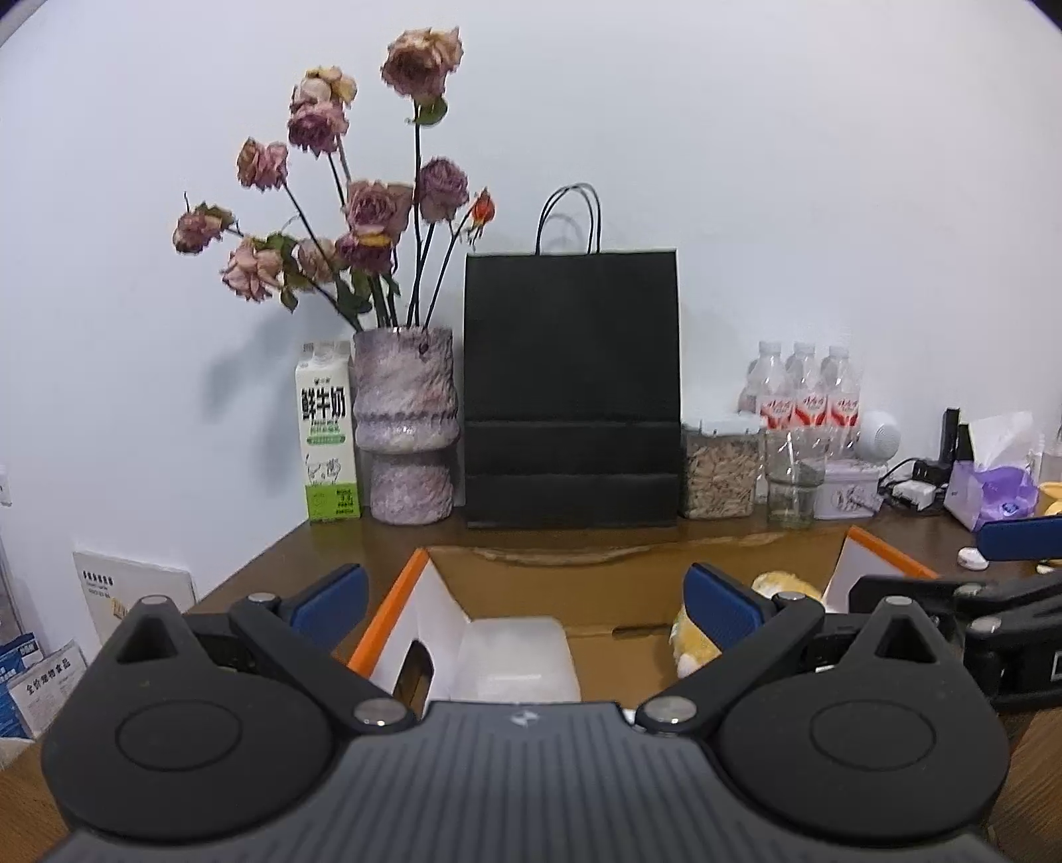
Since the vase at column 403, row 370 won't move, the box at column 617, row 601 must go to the left in the image to meet it.
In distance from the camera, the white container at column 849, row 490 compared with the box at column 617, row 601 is farther.
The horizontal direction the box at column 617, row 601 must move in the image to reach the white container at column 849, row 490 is right.
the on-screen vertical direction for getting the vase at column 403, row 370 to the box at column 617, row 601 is down
